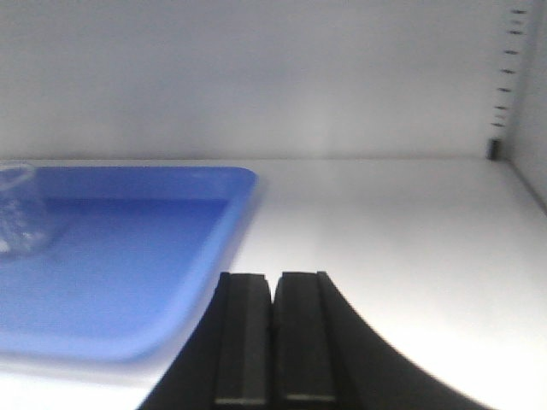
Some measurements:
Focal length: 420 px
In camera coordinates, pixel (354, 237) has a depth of 0.373 meters.
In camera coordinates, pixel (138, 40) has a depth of 0.522 meters.
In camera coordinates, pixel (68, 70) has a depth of 0.558 meters.
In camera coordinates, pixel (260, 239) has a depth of 0.378 meters.
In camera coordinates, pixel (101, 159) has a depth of 0.606 meters.
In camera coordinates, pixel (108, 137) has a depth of 0.593 meters.
